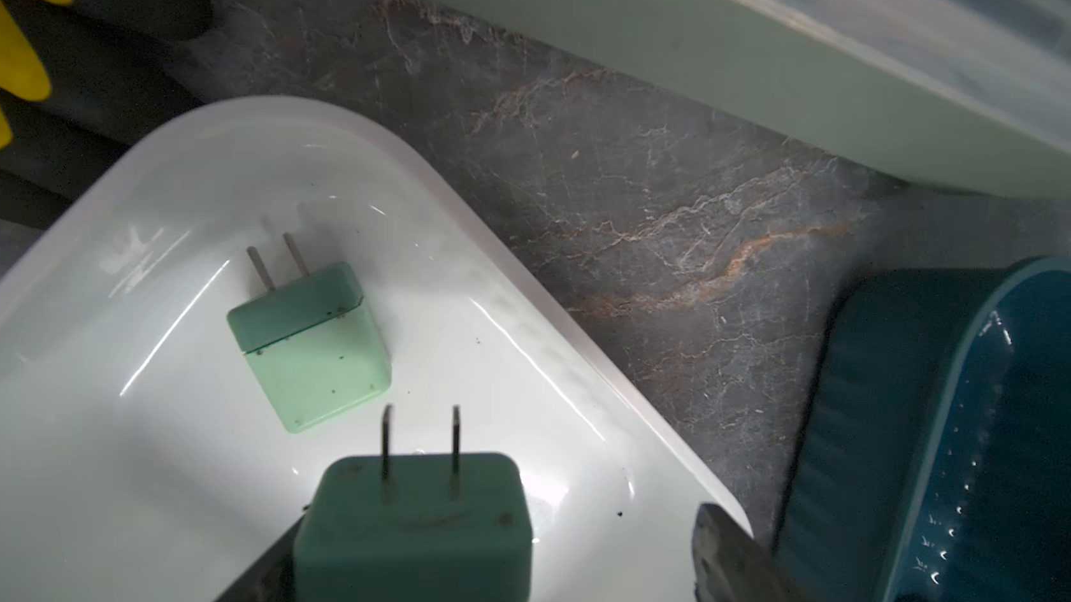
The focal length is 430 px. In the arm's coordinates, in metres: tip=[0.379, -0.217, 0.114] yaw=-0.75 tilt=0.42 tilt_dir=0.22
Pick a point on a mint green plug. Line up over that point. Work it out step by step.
Mint green plug: at (306, 334)
Spot straight below the gripper: (503, 551)
Gap right in the image ≈ -0.050 m
Gap up in the image ≈ 0.036 m
Image right, in the arm's axes = (cos(yaw), sin(yaw)) = (cos(-0.75), sin(-0.75)) = (0.732, -0.682)
Image up, in the arm's axes = (-sin(yaw), cos(yaw)) = (0.682, 0.732)
Move = gap right × image right + gap up × image up = -0.050 × (0.732, -0.682) + 0.036 × (0.682, 0.732) = (-0.012, 0.060) m
Target = tip + move = (0.379, -0.217) + (-0.012, 0.060) = (0.367, -0.157) m
Length of the move = √((-0.012)² + 0.060²) = 0.061 m
Lined up to begin with (within 0.02 m)? 0.061 ≥ 0.02, so no
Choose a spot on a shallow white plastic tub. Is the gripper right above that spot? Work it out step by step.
Shallow white plastic tub: at (99, 469)
Spot straight below the gripper: (503, 551)
Gap right in the image ≈ -0.124 m
Gap up in the image ≈ -0.009 m (measured in the arm's xy plane; from this camera angle, the point appears above the landing spot)
Image right, in the arm's axes = (cos(yaw), sin(yaw)) = (cos(-0.75), sin(-0.75)) = (0.732, -0.682)
Image up, in the arm's axes = (-sin(yaw), cos(yaw)) = (0.682, 0.732)
Move = gap right × image right + gap up × image up = -0.124 × (0.732, -0.682) + (-0.009) × (0.682, 0.732) = (-0.097, 0.078) m
Target = tip + move = (0.379, -0.217) + (-0.097, 0.078) = (0.282, -0.139) m
Length of the move = √((-0.097)² + 0.078²) = 0.124 m
Lined up (within 0.02 m)? 0.124 ≥ 0.02, so no
